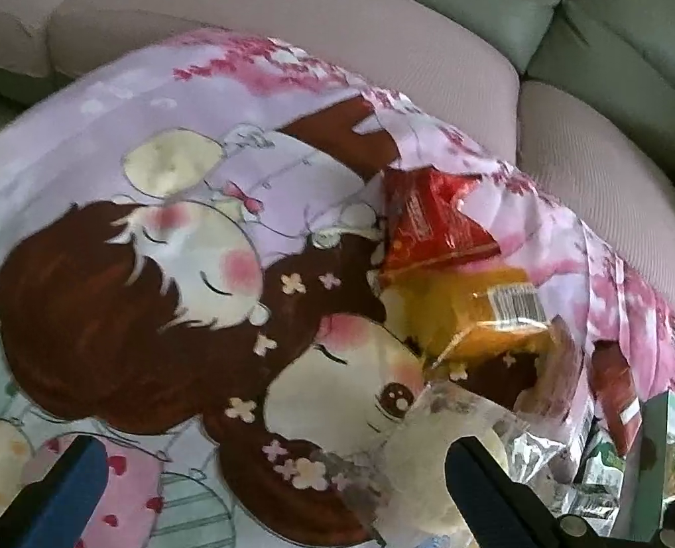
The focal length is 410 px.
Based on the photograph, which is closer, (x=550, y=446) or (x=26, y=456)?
(x=26, y=456)

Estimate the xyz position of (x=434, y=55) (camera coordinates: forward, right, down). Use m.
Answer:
(0.536, 0.154, -0.326)

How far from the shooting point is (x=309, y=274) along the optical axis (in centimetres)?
22.5

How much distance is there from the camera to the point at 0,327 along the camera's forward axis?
0.15m

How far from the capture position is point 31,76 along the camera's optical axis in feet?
1.82

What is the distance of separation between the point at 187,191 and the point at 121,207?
4.0 centimetres

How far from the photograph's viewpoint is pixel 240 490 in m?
0.15

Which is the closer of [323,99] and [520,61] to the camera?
[323,99]

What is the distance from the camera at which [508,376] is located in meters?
0.23

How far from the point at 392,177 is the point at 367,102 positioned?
12.8 centimetres

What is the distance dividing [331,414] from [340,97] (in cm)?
27.3

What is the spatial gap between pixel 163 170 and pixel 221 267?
0.08m

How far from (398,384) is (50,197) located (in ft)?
0.74

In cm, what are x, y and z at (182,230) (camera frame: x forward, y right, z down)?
(21.2, -8.4, -2.5)

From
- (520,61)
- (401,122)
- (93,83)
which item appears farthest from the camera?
(520,61)

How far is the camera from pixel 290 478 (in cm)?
16.2

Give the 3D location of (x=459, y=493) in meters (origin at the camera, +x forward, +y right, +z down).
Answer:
(0.094, 0.035, 0.057)

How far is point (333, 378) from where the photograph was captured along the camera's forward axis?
0.644ft

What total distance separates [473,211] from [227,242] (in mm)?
194

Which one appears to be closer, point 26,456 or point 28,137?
point 26,456

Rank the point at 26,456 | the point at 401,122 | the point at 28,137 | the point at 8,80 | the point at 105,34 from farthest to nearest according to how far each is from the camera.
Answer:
the point at 8,80, the point at 105,34, the point at 401,122, the point at 28,137, the point at 26,456

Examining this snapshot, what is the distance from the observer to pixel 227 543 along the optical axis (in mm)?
137

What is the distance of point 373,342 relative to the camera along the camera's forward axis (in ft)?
0.71
